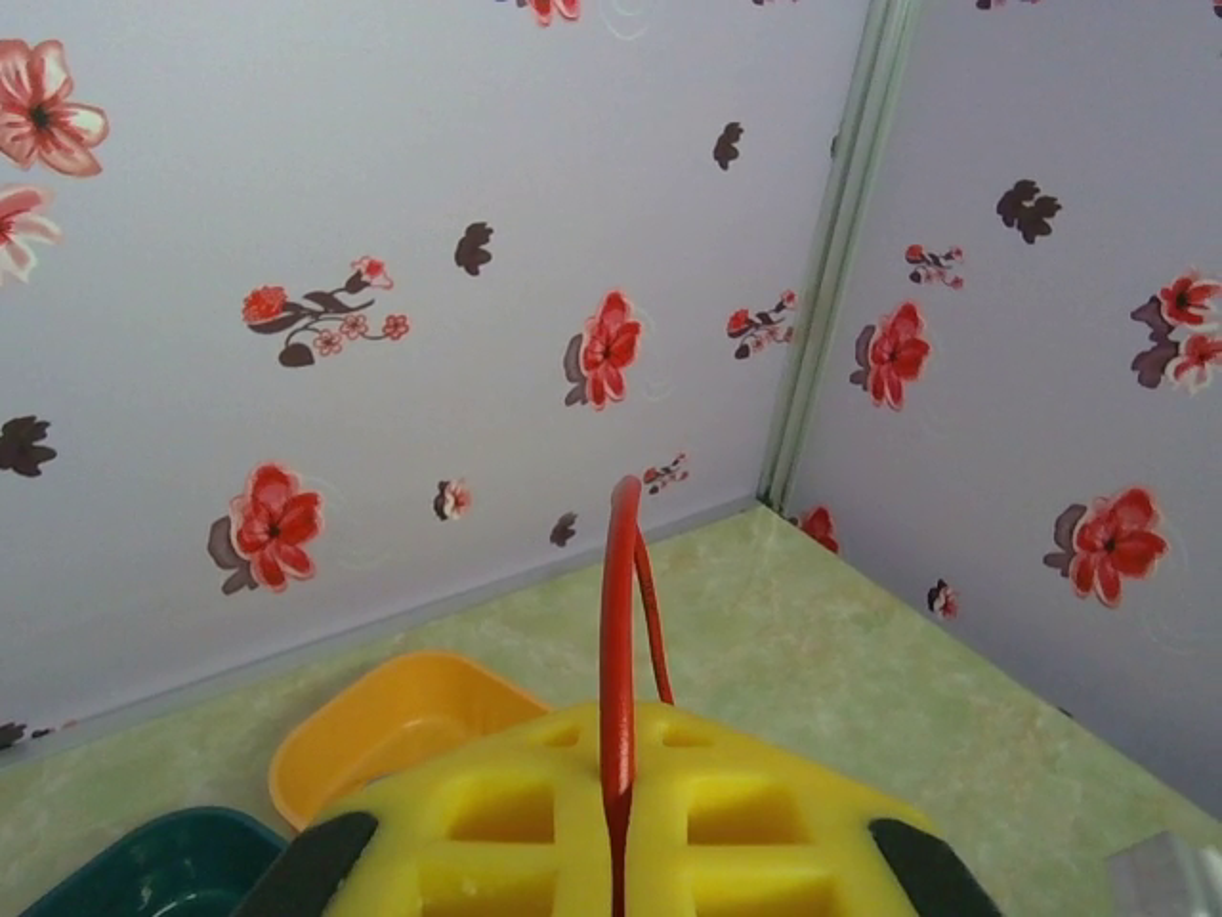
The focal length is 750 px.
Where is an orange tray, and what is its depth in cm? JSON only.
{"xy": [422, 705], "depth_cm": 57.3}
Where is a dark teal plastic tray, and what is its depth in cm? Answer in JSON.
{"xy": [188, 864], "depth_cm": 43.9}
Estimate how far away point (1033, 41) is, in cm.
63.8
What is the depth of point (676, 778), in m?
0.070
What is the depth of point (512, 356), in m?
0.662
